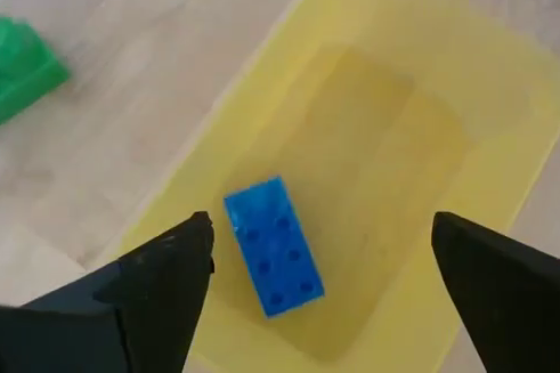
If this photo were placed immediately to the right of another photo, would the yellow bin located at (396, 105) be closer to the join than to this photo's outer edge? -> no
Which side border of the image, left or right, has more space between it and the yellow bin located at (396, 105)? -> left
